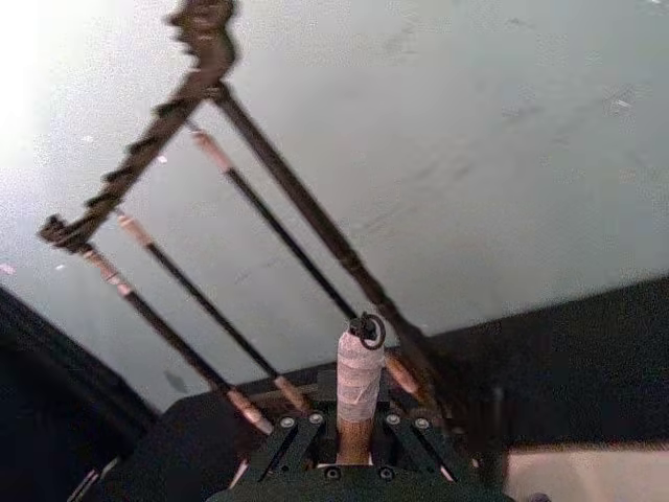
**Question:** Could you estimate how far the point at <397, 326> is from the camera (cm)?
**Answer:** 27.0cm

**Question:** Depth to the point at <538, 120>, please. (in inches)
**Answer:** 12.6in

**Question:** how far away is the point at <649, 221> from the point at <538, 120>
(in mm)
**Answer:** 125mm

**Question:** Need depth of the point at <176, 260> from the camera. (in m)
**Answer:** 0.621m

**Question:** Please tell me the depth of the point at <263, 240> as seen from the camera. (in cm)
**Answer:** 52.1cm

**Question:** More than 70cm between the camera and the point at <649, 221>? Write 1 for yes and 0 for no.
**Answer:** 0

